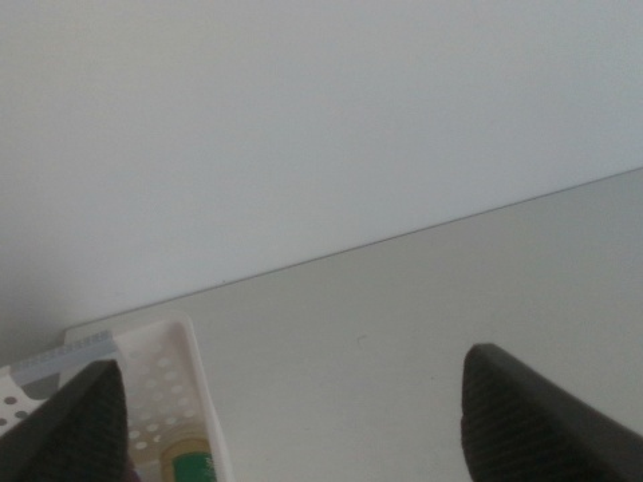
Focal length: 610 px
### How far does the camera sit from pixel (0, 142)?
Maybe 47.8 cm.

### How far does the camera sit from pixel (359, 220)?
Maybe 61.8 cm.

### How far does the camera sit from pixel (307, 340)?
Maybe 57.4 cm.

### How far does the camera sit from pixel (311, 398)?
Maybe 52.5 cm.

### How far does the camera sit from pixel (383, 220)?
Maybe 62.5 cm.

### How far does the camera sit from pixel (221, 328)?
Maybe 60.7 cm.

